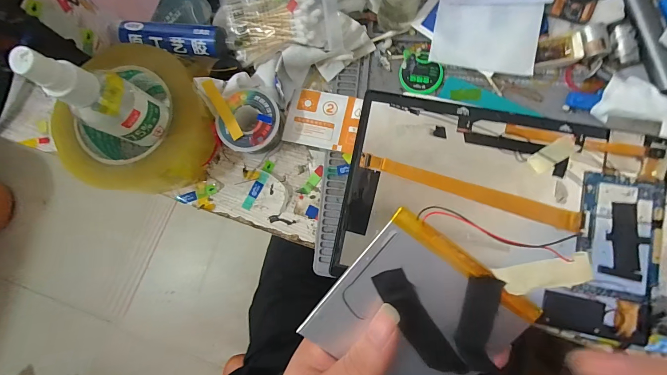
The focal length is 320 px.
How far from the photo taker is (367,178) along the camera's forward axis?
26.4 cm

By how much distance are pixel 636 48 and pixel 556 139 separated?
96mm

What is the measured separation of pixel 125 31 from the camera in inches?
10.93

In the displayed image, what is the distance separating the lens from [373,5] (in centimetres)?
28.5

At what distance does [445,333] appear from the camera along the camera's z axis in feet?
0.577

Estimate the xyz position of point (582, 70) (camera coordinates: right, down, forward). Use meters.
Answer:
(0.212, -0.099, 0.271)

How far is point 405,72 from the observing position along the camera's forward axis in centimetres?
28.5

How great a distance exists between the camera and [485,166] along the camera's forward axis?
25.7 cm

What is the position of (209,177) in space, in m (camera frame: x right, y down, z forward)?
(-0.115, -0.009, 0.295)

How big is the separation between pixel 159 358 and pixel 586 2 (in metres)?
1.432

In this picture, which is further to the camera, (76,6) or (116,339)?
(116,339)

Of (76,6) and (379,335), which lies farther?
(76,6)

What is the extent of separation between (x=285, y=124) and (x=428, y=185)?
5.36 inches

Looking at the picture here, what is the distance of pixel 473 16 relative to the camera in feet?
0.884

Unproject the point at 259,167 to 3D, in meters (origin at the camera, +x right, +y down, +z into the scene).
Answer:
(-0.067, -0.018, 0.291)

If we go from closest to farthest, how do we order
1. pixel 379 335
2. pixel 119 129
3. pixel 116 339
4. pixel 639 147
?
pixel 379 335
pixel 119 129
pixel 639 147
pixel 116 339

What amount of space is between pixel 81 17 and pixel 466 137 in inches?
12.96

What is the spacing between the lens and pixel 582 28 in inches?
10.24

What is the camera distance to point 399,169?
0.868 feet

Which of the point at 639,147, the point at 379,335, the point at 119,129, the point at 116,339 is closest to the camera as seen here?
the point at 379,335

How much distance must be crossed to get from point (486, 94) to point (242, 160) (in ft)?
0.730

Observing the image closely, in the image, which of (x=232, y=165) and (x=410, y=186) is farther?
(x=232, y=165)

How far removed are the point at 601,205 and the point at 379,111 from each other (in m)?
0.185
